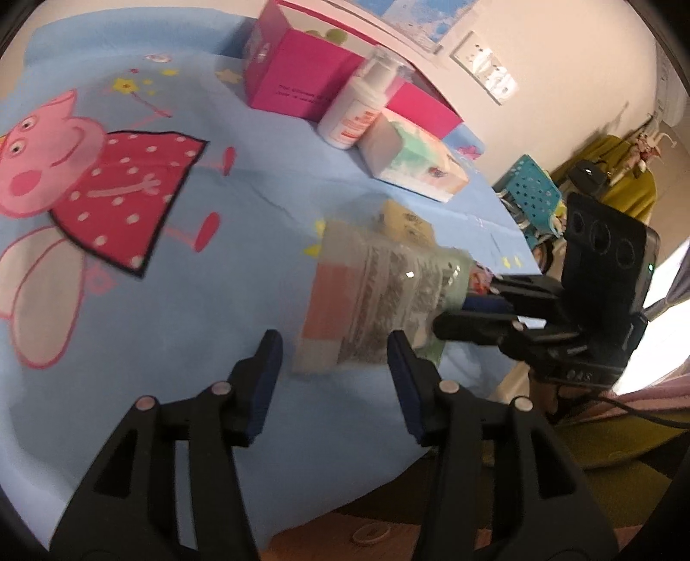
Give an estimate of the distance between the white bottle seen at (358, 108) and the pink box seen at (302, 74). Say it as you would aloud.
Answer: Six centimetres
Give an estimate of the distance between the spot at (440, 275) and the spot at (521, 80). Say it as you would aloud.
Answer: Seventy-three centimetres
Give an estimate of the distance between the spot at (274, 149) and the spot at (519, 109). Say it as you would aloud.
Answer: Seventy-seven centimetres
Give an estimate of the distance between the spot at (161, 328) and the spot at (321, 270). Say it as you would aloud.
Answer: Eight centimetres
At what distance from the camera does the spot at (521, 80) appear? Say it as you would aloud.
Answer: Forty-two centimetres
between the spot at (214, 292) and the pink box seen at (302, 74) which is further from camera
Answer: The pink box seen at (302, 74)
